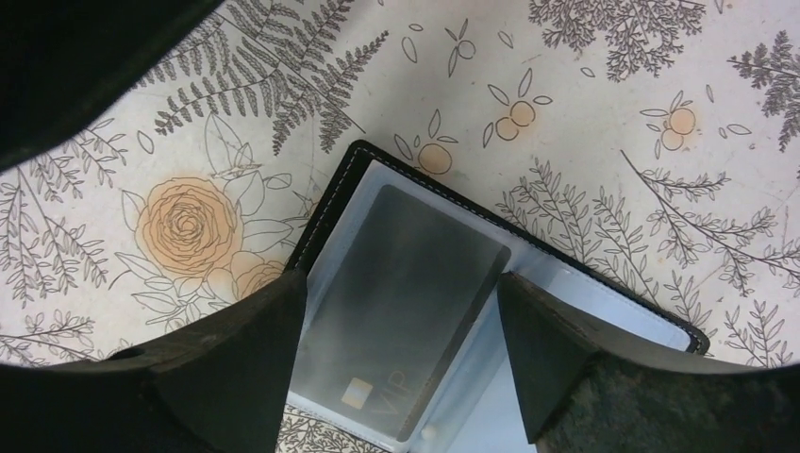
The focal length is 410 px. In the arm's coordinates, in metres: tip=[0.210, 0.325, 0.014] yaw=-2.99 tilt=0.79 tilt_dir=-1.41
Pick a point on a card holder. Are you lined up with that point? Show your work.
Card holder: at (404, 254)
Spot straight below the gripper: (402, 276)
Gap right in the image ~ 0.001 m
Gap up in the image ~ 0.008 m
Image right, in the arm's axes = (cos(yaw), sin(yaw)) = (cos(-2.99), sin(-2.99)) = (-0.989, -0.151)
Image up, in the arm's axes = (-sin(yaw), cos(yaw)) = (0.151, -0.989)
Move = gap right * image right + gap up * image up = 0.001 * (-0.989, -0.151) + 0.008 * (0.151, -0.989) = (0.000, -0.008) m
Goal = tip + move = (0.210, 0.325) + (0.000, -0.008) = (0.210, 0.317) m
Distance to move = sqrt(0.000**2 + (-0.008)**2) = 0.008 m
Lined up (within 0.02 m)? 0.008 < 0.02, so yes
